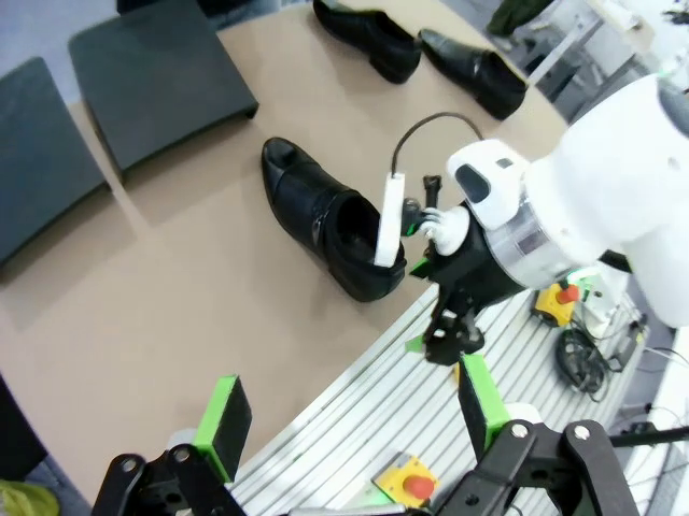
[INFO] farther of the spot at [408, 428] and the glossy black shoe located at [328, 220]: spot at [408, 428]
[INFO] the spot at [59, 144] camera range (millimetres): 388
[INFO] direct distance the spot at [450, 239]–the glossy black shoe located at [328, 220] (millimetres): 202
